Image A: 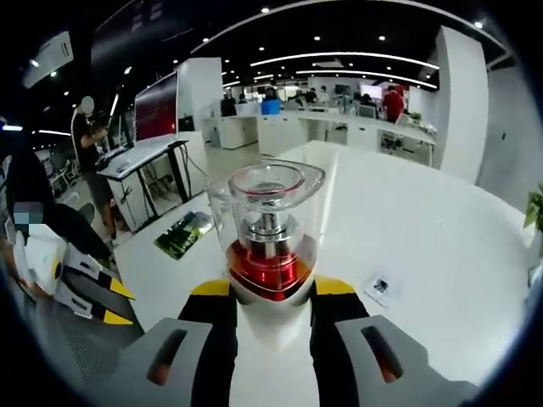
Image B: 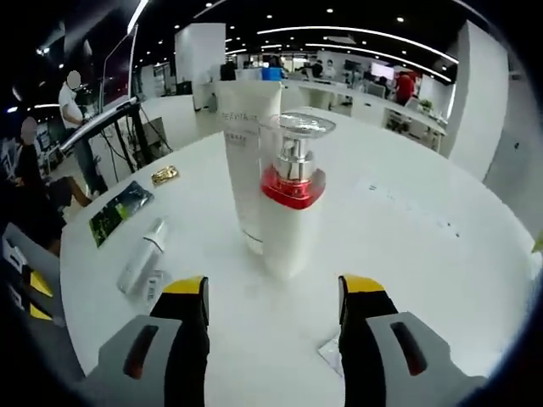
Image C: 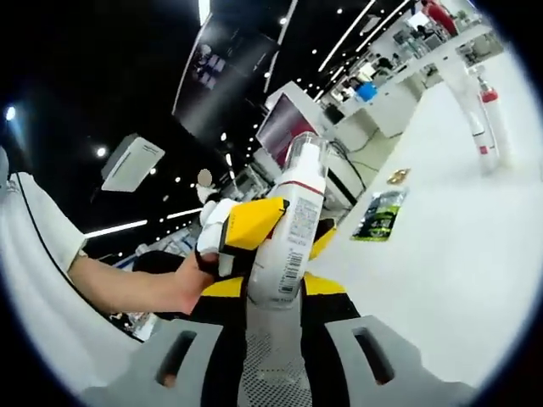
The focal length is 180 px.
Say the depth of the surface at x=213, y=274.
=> Somewhere near 0.17 m.
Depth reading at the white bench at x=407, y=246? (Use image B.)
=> Close to 0.21 m.
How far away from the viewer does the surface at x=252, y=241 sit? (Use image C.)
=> 0.11 m from the camera.
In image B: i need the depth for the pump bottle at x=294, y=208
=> About 0.11 m.
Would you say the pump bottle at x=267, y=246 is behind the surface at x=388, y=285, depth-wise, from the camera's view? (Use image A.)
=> No
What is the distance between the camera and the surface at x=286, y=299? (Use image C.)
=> Depth: 0.10 m.
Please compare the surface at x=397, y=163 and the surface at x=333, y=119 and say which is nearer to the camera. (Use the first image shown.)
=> That would be the surface at x=397, y=163.
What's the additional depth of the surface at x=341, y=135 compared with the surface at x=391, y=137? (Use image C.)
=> 0.96 m.
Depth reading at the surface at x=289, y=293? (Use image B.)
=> Roughly 0.17 m from the viewpoint.
